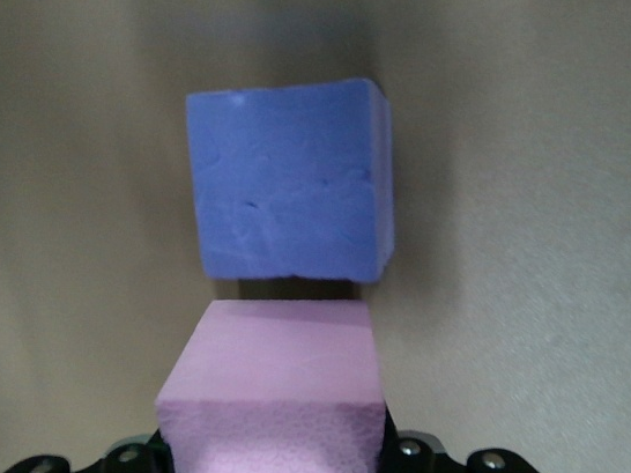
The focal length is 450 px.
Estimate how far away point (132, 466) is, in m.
0.106
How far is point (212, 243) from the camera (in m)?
0.138
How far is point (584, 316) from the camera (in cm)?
16.5
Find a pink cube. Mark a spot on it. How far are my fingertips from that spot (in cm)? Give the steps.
Where the fingertips would meet: at (284, 404), depth: about 16.4 cm
Pink cube: at (277, 401), depth: about 10.8 cm
Forward = object depth - fingertip depth = 10.8 - 16.4 = -5.6 cm
Right of the fingertips: about 0.2 cm
Down from the fingertips: about -2.1 cm
Total distance = sqrt(forward^2 + right^2 + down^2) = sqrt((-5.6)^2 + 0.2^2 + (-2.1)^2) = 6.0 cm
